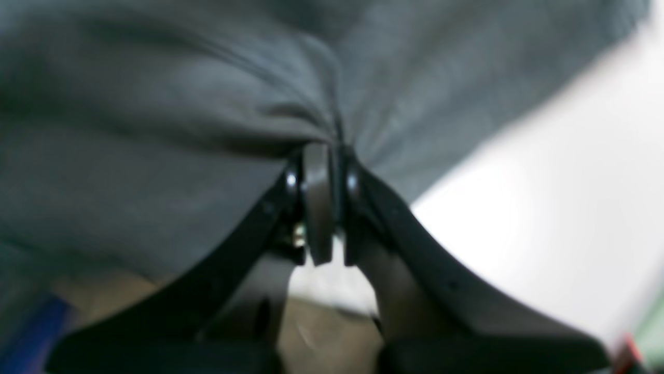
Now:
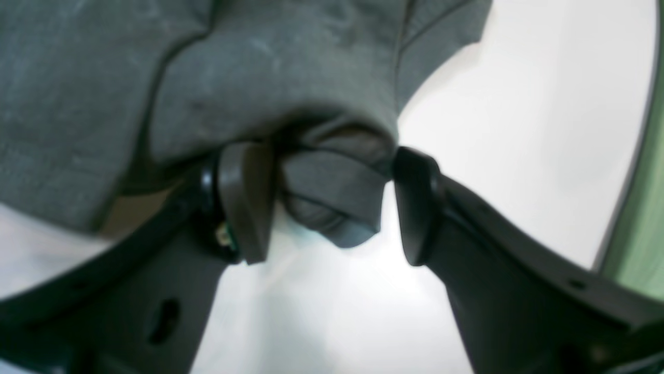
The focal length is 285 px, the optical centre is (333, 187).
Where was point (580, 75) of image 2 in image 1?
out of view
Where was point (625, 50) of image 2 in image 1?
out of view
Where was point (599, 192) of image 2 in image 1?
out of view
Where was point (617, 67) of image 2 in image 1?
out of view
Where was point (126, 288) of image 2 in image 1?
on the gripper
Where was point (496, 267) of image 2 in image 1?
on the gripper
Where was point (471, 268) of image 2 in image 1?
on the gripper
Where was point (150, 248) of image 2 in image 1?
on the gripper
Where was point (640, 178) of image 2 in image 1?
out of view
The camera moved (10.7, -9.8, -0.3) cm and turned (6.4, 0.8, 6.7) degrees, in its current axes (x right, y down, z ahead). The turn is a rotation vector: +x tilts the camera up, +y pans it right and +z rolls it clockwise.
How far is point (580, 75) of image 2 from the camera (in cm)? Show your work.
Same point in image 1: out of view, so can't triangulate
Depth: about 16.4 cm
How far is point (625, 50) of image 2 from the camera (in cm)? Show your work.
Same point in image 1: out of view, so can't triangulate
Depth: about 16.8 cm
